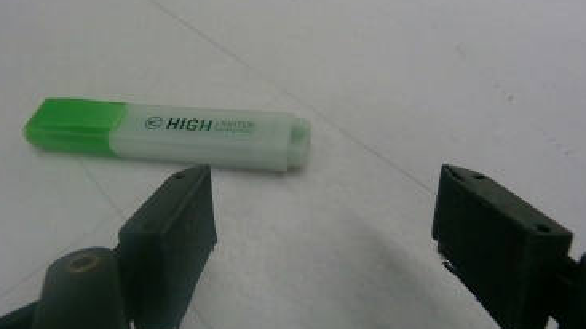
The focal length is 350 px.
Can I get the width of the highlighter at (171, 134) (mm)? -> About 23 millimeters, judging by the image.
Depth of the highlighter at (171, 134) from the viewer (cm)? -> I'd estimate 14.3 centimeters.
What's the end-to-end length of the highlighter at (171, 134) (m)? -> I'd guess 0.123 meters.
